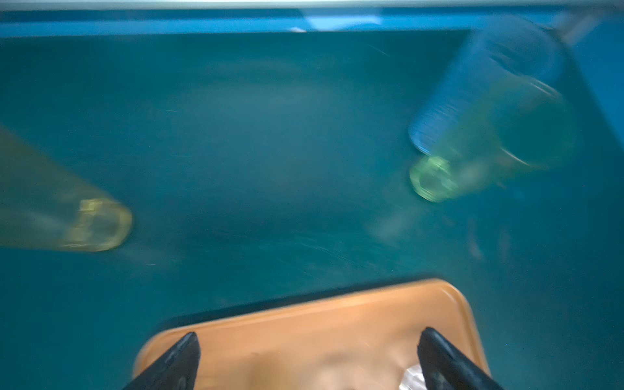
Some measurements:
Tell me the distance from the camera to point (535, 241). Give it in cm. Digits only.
31.9

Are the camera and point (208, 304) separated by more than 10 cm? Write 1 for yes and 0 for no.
1

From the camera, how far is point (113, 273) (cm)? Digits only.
25.3

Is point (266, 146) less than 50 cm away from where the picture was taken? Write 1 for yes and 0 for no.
1

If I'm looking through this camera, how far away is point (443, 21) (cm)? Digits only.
40.9

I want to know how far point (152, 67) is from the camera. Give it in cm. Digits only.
32.9

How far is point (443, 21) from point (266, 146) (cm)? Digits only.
41.0

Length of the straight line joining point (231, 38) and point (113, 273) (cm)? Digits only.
36.4

